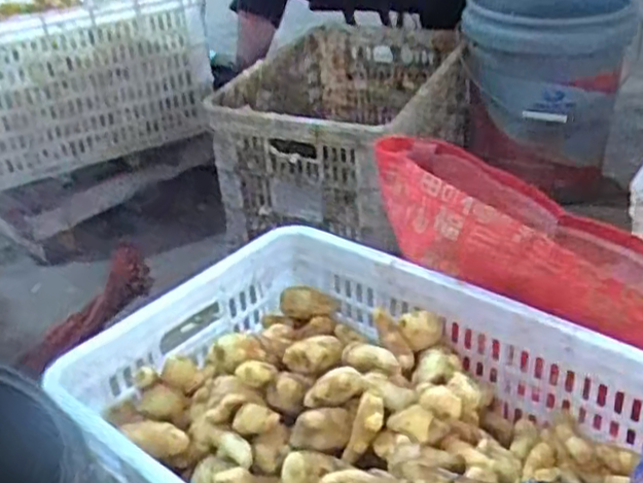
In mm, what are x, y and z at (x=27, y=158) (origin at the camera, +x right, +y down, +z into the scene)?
(-504, -143, 1275)

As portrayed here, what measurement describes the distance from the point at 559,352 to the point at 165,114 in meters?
0.921

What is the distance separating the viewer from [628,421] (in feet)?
2.214

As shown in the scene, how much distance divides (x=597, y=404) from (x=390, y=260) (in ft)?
0.832

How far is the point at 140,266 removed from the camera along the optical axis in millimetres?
1307

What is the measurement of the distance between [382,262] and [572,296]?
0.207 metres

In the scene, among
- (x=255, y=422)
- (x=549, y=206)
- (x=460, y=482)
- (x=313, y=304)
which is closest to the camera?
(x=460, y=482)

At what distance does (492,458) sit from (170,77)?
37.19 inches

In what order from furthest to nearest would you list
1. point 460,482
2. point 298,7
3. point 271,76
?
point 298,7, point 271,76, point 460,482

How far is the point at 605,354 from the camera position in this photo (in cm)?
65.8

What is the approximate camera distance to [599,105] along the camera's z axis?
1.369 meters

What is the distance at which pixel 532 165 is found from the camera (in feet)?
4.523

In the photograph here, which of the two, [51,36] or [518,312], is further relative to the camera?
[51,36]

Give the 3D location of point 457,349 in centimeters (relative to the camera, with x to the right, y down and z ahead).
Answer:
(14.5, 11.6, 78.4)

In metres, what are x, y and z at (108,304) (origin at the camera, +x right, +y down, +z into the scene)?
(-0.352, 0.104, 1.225)

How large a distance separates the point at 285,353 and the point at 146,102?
2.466ft

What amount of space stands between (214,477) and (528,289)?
350 mm

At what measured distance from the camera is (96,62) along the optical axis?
127.1 cm

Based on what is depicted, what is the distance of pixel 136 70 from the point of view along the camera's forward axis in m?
1.315

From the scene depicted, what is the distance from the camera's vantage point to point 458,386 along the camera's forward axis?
2.299 feet

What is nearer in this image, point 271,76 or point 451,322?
point 451,322

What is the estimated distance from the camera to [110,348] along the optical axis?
73.7 centimetres

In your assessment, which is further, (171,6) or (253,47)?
(253,47)
